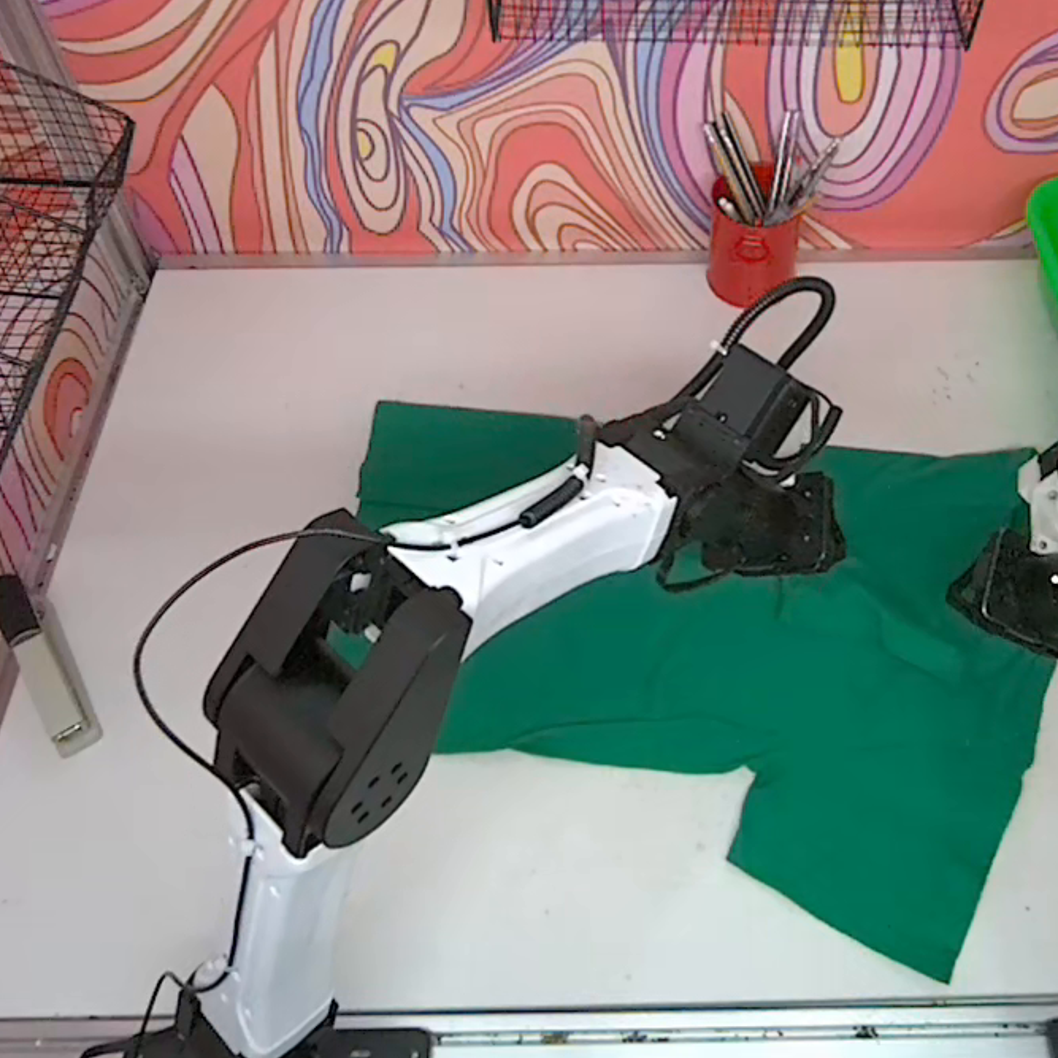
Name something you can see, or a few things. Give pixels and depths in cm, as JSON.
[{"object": "metal utensils in cup", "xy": [759, 192], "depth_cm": 117.6}]
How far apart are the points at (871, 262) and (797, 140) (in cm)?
18.3
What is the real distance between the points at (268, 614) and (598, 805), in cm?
43.3
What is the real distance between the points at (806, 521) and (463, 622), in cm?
36.6
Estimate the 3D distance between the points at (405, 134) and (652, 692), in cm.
60.4
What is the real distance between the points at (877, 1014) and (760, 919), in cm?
9.6
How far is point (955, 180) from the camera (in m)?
1.197
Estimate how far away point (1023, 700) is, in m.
0.915
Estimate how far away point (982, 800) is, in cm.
86.7
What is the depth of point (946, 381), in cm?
114.2
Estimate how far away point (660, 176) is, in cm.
121.3
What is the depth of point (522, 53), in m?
1.105
